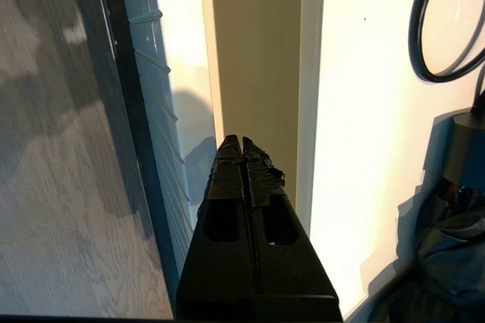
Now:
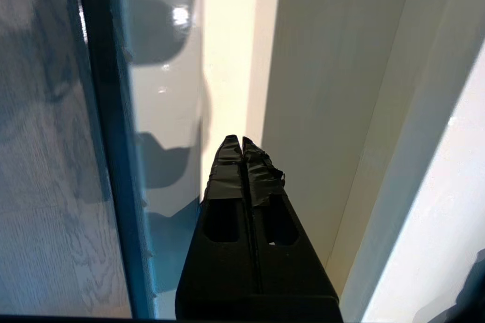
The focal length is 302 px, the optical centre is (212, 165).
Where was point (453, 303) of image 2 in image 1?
[395, 256]
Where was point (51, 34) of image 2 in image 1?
[48, 76]
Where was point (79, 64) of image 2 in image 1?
[75, 98]
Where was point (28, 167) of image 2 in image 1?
[40, 195]
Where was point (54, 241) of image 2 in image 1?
[70, 262]
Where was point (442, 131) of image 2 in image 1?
[316, 108]
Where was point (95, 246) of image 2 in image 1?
[107, 263]
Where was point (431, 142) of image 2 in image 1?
[312, 117]
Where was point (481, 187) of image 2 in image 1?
[374, 149]
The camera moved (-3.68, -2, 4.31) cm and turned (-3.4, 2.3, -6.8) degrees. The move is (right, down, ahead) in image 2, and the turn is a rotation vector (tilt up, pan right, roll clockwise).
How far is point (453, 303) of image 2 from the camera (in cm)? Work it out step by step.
In image 1: (395, 256)
Lens distortion: small
With the camera's turn undone = (395, 256) rotated by (3.4, -2.3, 6.8) degrees = (365, 254)
Disparity in x = 365 - 453 = -88 px
Pixels from centre = 365 - 212 = 153 px
Depth = (focal length * move right - pixels from centre * move ahead) / disparity = (302 * (-3.68) - 153 * 4.31) / (-88) = (-1111.36 - 659.43) / (-88) = -1770.79 / (-88) = 20.1 cm
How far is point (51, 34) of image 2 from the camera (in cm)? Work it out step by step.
In image 1: (48, 76)
Lens distortion: small
With the camera's turn undone = (48, 76) rotated by (3.4, -2.3, 6.8) degrees = (42, 33)
Disparity in x = 42 - 51 = -9 px, too small to triangulate
Estimated depth ≈ 40.8 cm
